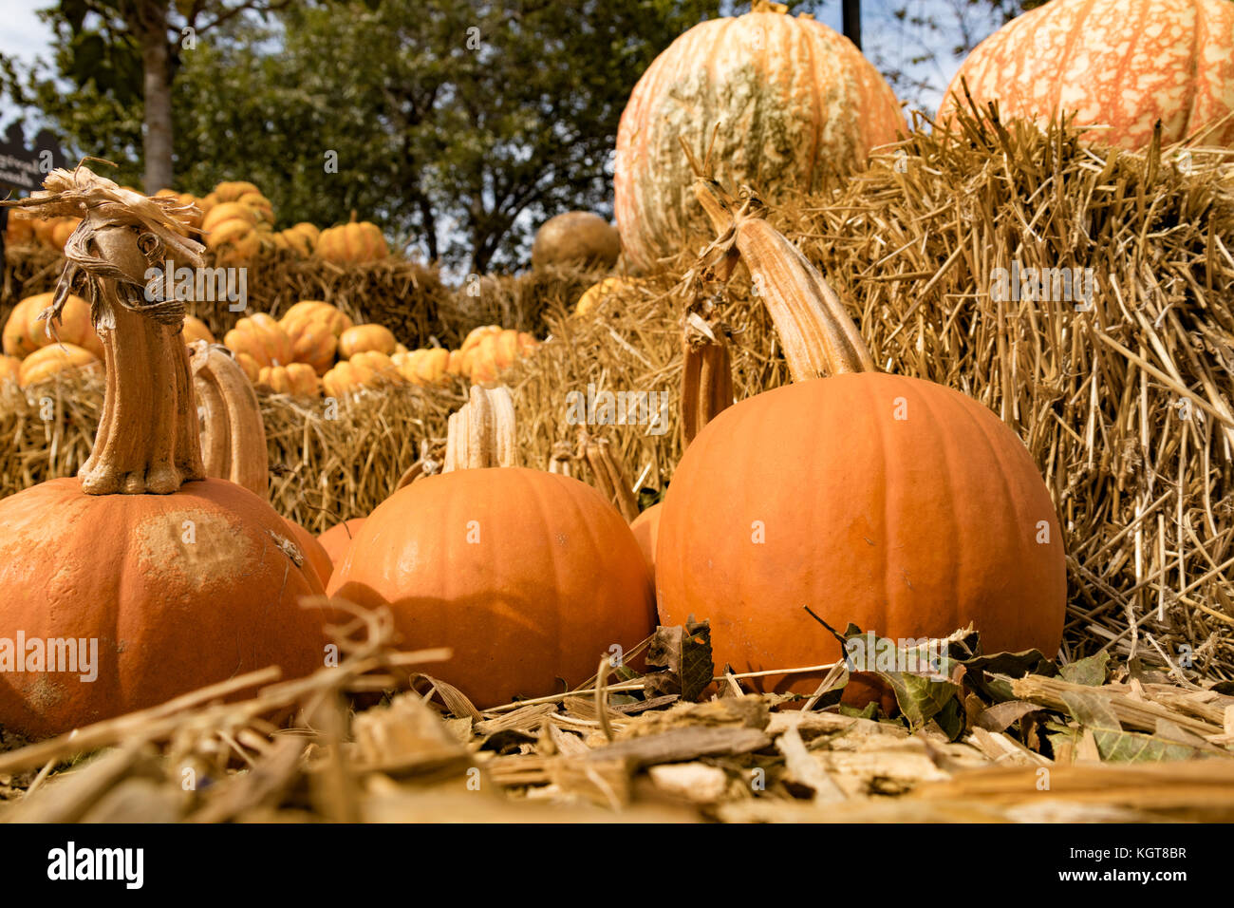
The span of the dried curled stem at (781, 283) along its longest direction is 0.21 metres.
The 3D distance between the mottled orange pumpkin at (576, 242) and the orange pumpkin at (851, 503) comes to 2.57 metres.
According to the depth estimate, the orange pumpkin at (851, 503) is 0.74 metres from the camera.
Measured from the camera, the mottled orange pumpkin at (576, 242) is 3.23 metres away.
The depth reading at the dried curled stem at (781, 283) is 0.86 metres.
